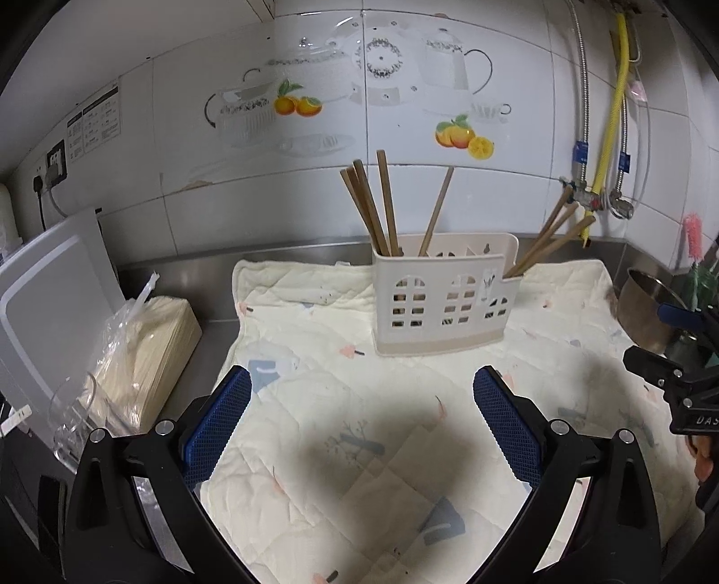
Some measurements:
Estimate the distance between the camera and point (356, 240).

Point (356, 240) sits about 40 centimetres away.

Point (295, 167) — depth?

35 centimetres.

Is it more than 23 centimetres from the camera to point (379, 109)? True or false?

true

Let me know the depth of point (243, 388).

The camera is 10 centimetres from point (243, 388).

Between point (244, 150) and point (332, 177), what's the distance?

Close to 14 centimetres.

How far back from the lens is point (498, 350)?

It's roughly 35 centimetres from the lens.

Point (332, 177) is how far from the camera?

Approximately 37 centimetres.

Camera-to-point (244, 150) range?

About 33 centimetres.

